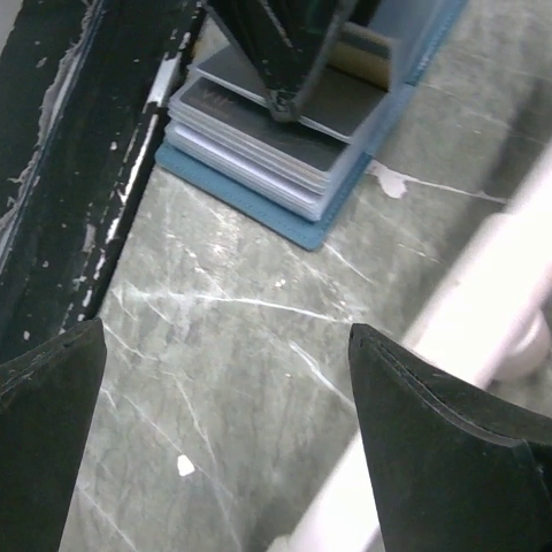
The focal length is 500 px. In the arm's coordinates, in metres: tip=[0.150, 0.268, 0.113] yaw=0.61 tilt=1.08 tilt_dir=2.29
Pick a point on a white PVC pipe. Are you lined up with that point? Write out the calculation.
White PVC pipe: at (499, 282)
Going straight down, the gripper lands at: (274, 351)
Gap right in the picture ≈ 0.090 m
Gap up in the picture ≈ 0.022 m
Picture right, in the arm's axes = (cos(yaw), sin(yaw)) = (cos(0.61), sin(0.61)) = (0.820, 0.573)
Picture up, in the arm's axes = (-sin(yaw), cos(yaw)) = (-0.573, 0.820)
Move = gap right * picture right + gap up * picture up = 0.090 * (0.820, 0.573) + 0.022 * (-0.573, 0.820) = (0.061, 0.070) m
Target = tip + move = (0.150, 0.268) + (0.061, 0.070) = (0.211, 0.338) m
Length of the move = sqrt(0.061^2 + 0.070^2) = 0.093 m
Lined up (within 0.02 m)? 0.093 >= 0.02, so no
